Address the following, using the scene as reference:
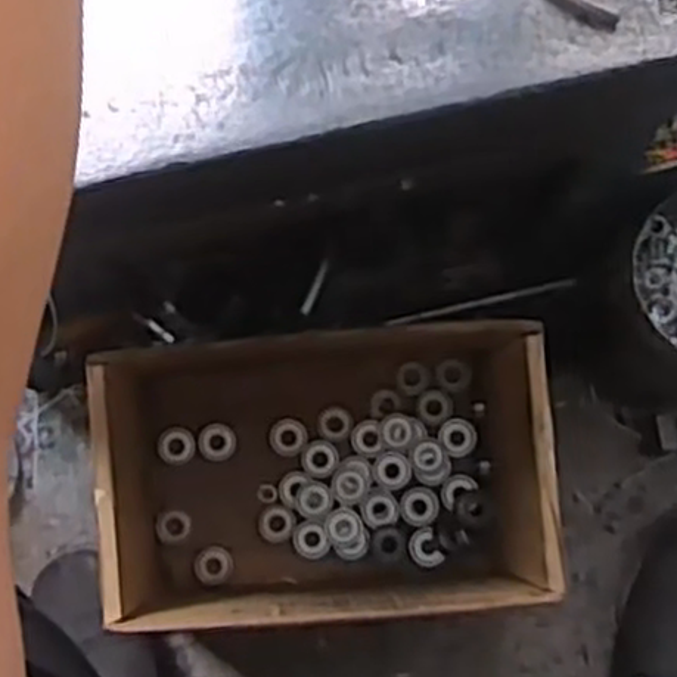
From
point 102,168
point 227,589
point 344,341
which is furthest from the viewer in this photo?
point 227,589

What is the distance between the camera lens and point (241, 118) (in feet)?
1.659

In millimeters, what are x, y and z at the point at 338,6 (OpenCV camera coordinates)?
(-1, -161, 515)

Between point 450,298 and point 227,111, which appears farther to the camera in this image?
point 450,298

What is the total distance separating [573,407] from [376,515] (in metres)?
0.195

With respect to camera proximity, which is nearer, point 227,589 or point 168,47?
point 168,47

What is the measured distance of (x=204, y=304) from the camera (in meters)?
0.821

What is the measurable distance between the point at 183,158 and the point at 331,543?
457 millimetres

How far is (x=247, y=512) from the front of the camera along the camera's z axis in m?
0.878

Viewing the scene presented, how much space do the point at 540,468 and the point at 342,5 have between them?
0.350 metres

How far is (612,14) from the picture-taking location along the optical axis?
514mm

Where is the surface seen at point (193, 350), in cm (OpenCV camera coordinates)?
(-10.0, 0.8, 72.2)

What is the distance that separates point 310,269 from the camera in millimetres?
874

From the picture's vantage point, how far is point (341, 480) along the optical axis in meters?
0.874

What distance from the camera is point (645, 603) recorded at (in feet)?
2.789

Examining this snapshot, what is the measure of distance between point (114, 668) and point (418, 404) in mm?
320

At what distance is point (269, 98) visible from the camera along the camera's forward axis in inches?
19.98

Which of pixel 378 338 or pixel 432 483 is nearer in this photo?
pixel 378 338

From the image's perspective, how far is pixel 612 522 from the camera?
2.992ft

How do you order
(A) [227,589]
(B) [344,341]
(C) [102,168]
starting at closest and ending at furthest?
(C) [102,168]
(B) [344,341]
(A) [227,589]

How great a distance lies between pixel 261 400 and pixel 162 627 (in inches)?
9.20

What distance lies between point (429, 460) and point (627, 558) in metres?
0.190

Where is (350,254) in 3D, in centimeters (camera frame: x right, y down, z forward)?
(0.9, -7.0, 87.9)
